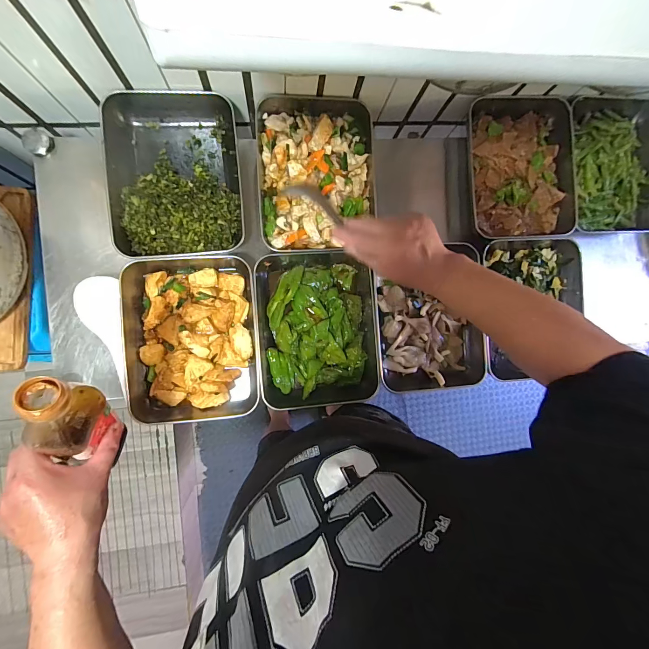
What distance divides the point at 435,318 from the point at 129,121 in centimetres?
60.9

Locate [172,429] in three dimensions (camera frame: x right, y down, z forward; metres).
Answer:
(-0.495, 0.341, 1.069)

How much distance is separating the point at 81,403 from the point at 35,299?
0.443 meters

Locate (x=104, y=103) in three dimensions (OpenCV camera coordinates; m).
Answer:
(-0.332, -0.333, 0.495)

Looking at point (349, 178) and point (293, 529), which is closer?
point (293, 529)

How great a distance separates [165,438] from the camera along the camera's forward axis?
1.064 metres

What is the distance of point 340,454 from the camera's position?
0.345 m

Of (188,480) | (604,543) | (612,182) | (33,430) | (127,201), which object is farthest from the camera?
(188,480)

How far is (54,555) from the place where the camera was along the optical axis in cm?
30.0

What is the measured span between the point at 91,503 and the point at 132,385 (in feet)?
0.699

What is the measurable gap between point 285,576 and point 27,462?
0.870ft

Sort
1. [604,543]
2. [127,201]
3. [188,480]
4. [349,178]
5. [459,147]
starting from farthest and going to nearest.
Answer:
1. [188,480]
2. [459,147]
3. [127,201]
4. [349,178]
5. [604,543]

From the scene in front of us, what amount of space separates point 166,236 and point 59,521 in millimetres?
395

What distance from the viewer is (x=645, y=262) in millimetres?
694

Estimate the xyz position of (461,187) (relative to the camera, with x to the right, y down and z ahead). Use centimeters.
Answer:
(42.6, -42.6, 102.1)

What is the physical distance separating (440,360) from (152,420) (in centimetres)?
49.8

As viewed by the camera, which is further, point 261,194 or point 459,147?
point 459,147

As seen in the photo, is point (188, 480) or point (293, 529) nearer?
point (293, 529)

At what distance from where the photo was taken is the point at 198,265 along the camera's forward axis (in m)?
0.537

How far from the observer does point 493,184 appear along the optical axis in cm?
79.0

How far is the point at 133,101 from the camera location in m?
0.518

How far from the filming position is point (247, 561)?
0.908 feet

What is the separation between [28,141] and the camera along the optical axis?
510 millimetres
